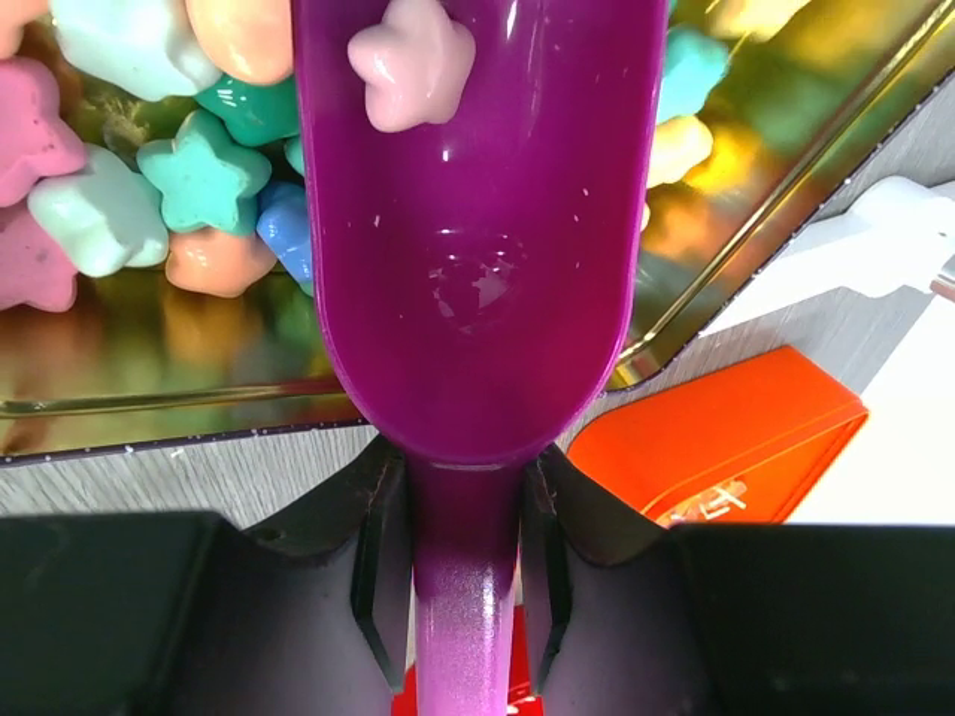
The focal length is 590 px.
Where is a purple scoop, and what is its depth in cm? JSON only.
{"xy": [478, 267], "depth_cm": 13.0}
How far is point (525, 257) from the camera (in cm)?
12.8
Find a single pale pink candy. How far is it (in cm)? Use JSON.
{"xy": [411, 60], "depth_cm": 9.9}
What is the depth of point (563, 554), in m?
0.06
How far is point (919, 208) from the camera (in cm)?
27.5
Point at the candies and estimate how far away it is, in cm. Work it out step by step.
Pixel: (135, 181)
Endpoints: (66, 252), (147, 181)
Size in the image = √((147 - 66)² + (252 - 181)²) = 108 px
True size ≈ 2.0 cm
Distance = focal length · true size / size in the image = 590 · 2.0 / 108 = 10.9 cm
